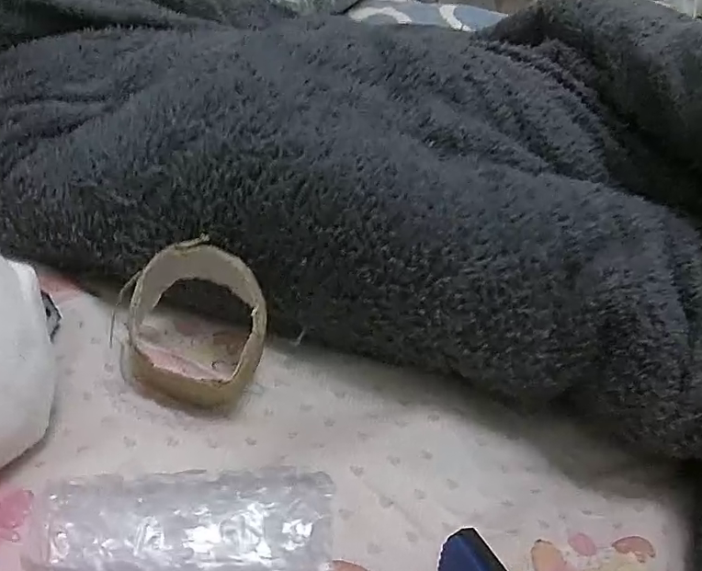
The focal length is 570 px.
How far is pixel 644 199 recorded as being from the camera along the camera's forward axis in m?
0.227

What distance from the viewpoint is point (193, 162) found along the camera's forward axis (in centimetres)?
19.1

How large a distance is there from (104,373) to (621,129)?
250mm

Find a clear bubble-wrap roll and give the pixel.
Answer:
(183,552)

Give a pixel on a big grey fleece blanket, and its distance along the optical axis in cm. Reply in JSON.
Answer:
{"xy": [399, 152], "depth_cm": 18.7}

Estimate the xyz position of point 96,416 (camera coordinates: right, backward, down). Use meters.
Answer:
(-0.076, -0.155, 0.039)

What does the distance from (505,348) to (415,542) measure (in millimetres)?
66

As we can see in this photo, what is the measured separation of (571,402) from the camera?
187mm

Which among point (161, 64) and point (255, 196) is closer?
point (255, 196)

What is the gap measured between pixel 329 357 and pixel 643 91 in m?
0.186

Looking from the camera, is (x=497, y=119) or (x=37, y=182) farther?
(x=497, y=119)

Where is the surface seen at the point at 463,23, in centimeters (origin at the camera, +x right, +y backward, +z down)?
(15.0, -62.6, -31.6)

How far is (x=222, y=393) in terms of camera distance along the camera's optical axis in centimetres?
16.9

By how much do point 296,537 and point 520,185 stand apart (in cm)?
14.0

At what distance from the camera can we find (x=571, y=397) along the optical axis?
184mm

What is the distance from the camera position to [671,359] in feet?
0.529

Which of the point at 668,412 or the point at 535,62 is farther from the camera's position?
the point at 535,62

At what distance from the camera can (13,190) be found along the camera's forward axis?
0.678 feet

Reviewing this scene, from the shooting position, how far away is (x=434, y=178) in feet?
0.600
